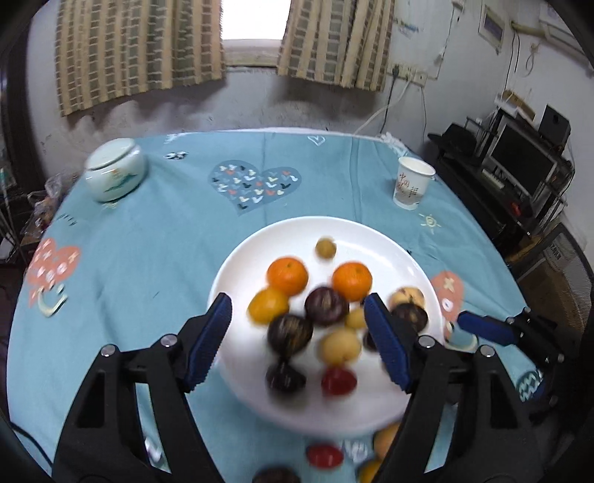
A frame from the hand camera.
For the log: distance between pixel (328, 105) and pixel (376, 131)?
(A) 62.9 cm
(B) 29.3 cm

B

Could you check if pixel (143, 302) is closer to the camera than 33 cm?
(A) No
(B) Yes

B

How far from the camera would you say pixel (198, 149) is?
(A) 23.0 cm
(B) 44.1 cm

B

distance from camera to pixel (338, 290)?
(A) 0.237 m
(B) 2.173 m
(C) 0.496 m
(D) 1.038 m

A

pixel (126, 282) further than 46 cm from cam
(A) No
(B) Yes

A

